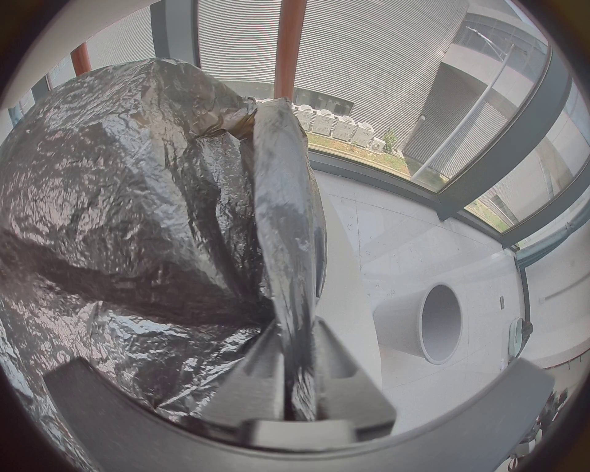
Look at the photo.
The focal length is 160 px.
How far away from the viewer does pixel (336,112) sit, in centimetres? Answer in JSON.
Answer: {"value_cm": 52.7}
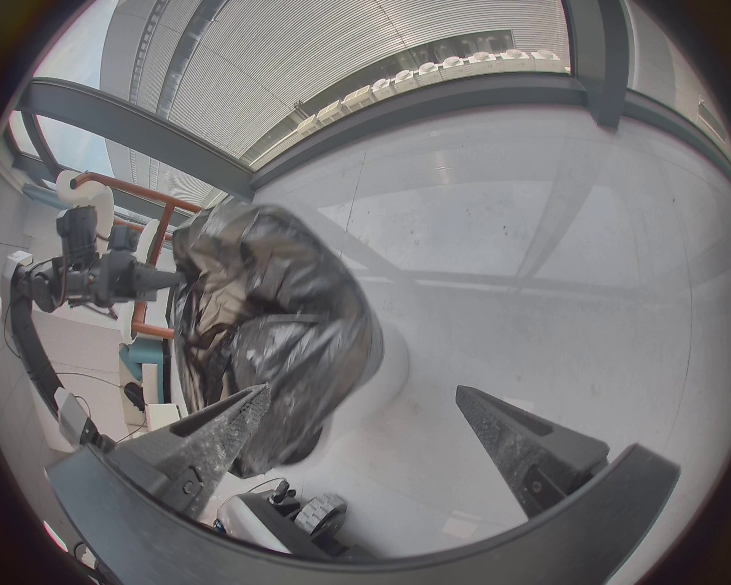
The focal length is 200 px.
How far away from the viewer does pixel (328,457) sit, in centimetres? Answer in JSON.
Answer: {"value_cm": 39.7}
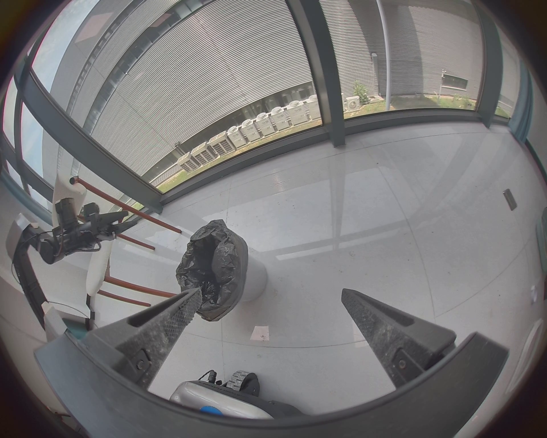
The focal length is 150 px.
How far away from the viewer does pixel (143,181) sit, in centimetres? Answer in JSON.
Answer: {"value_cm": 94.5}
